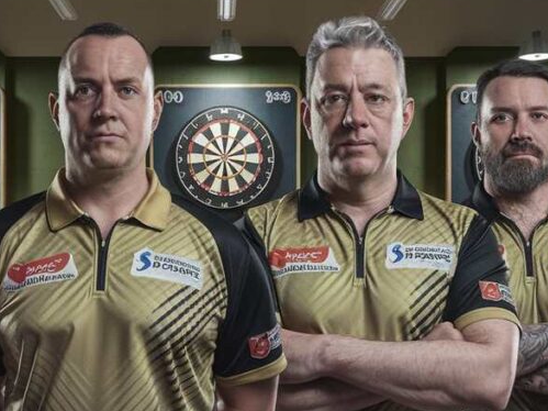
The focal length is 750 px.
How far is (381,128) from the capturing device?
1511 millimetres

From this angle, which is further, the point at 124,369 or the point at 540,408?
the point at 540,408

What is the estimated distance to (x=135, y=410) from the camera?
127cm

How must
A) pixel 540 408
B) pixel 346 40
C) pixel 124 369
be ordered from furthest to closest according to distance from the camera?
pixel 540 408
pixel 346 40
pixel 124 369

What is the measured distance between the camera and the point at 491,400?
1475 mm

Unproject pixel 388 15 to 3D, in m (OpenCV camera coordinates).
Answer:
(0.90, -1.50, 6.11)

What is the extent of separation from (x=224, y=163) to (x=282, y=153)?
0.51 m

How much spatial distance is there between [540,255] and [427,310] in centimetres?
52

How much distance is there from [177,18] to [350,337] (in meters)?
5.78

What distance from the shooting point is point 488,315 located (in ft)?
4.97

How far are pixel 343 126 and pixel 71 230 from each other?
56 cm

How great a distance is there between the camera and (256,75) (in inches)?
260

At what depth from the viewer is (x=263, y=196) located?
645cm

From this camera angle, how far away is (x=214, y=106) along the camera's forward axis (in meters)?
6.50

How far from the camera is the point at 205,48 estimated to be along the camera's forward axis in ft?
21.9

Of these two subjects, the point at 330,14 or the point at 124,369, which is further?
the point at 330,14

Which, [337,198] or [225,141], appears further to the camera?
[225,141]

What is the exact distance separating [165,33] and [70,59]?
5.62m

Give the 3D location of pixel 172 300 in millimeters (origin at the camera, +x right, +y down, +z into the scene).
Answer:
(-181, 170, 1328)

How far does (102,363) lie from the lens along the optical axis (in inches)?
50.2

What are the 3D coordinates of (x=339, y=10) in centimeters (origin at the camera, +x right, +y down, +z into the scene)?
(59, -176, 696)

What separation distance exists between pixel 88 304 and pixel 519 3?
21.6ft

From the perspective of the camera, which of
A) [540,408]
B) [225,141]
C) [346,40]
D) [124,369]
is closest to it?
[124,369]
